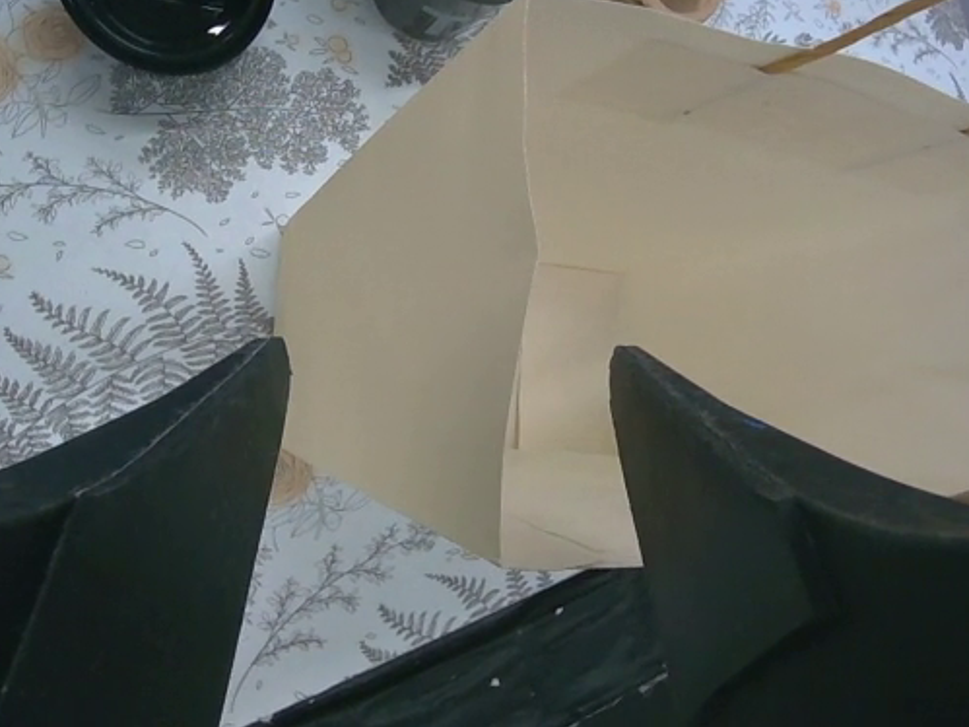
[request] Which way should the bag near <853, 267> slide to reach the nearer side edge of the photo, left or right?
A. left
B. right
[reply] B
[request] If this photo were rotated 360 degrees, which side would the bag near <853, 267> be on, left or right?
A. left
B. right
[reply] B
